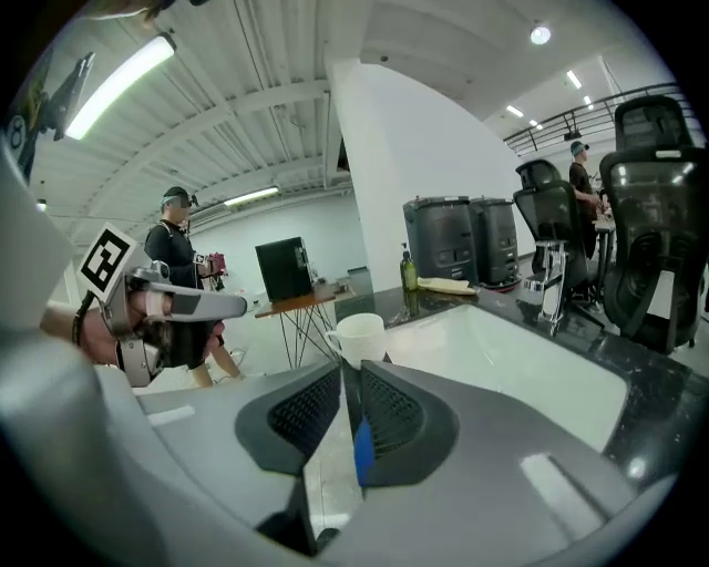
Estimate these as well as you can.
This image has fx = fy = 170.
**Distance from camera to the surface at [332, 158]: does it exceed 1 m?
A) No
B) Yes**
B

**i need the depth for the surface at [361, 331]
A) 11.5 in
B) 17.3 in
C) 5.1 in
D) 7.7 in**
A

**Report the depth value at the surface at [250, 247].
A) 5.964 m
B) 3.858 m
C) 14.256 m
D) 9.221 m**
B

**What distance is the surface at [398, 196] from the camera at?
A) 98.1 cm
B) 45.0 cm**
A

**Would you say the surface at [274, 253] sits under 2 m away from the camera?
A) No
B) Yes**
B

